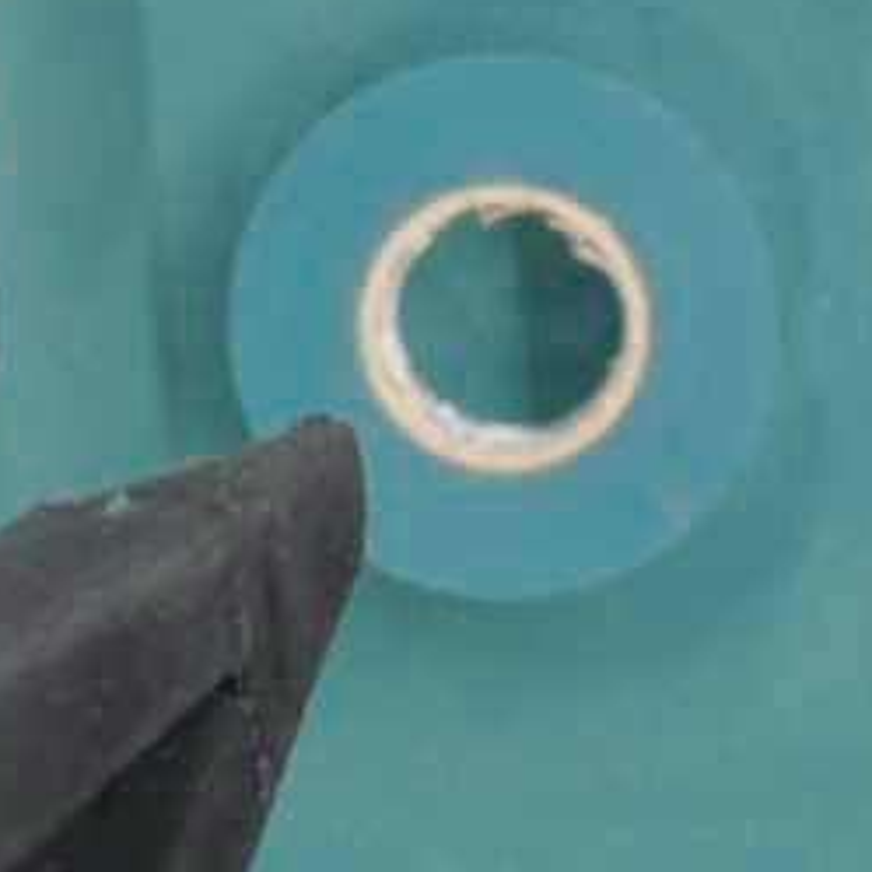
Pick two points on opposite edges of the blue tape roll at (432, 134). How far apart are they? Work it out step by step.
Real span ≈ 7.1 cm
Edges: (327, 117), (691, 524)
Span in pixels = sqrt((691 - 327)^2 + (524 - 117)^2) = 546 px
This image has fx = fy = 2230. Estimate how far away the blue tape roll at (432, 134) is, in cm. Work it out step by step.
Depth = focal length * real span / span in pixels = 2230 * 7.1 / 546 = 29.0 cm
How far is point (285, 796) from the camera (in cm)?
31.4
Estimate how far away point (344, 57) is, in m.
0.303
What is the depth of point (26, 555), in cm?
12.9
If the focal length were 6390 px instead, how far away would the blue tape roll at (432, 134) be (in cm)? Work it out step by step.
Depth = focal length * real span / span in pixels = 6390 * 7.1 / 546 = 83.1 cm
